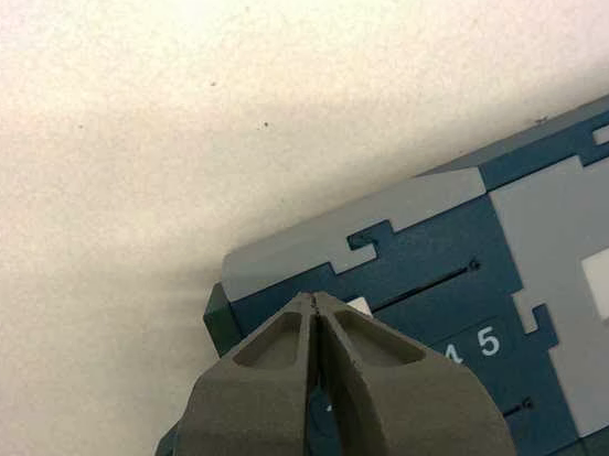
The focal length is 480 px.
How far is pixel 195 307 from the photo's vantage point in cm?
24.7

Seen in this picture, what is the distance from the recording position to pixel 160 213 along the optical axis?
0.796 feet

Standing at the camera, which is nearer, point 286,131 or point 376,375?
point 376,375

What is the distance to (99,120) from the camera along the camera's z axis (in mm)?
237

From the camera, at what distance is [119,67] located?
0.778ft

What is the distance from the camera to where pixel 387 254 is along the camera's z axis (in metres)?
0.17

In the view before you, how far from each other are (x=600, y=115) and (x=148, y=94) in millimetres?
199

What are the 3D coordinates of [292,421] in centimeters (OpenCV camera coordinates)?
(-0.2, 2.9, 7.1)

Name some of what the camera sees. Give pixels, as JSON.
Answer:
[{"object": "knob", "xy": [358, 306]}]

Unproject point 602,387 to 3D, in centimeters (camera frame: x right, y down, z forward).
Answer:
(11.1, 6.0, 18.1)

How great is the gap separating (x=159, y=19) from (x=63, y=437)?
0.726 ft

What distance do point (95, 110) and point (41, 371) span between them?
0.14m

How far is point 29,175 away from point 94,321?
0.264ft

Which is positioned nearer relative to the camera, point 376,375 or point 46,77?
point 376,375

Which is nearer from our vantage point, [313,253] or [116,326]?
[313,253]

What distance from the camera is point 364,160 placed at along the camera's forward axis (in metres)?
0.26

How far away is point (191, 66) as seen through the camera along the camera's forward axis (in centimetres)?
24.2

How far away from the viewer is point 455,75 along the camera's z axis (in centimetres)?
26.2
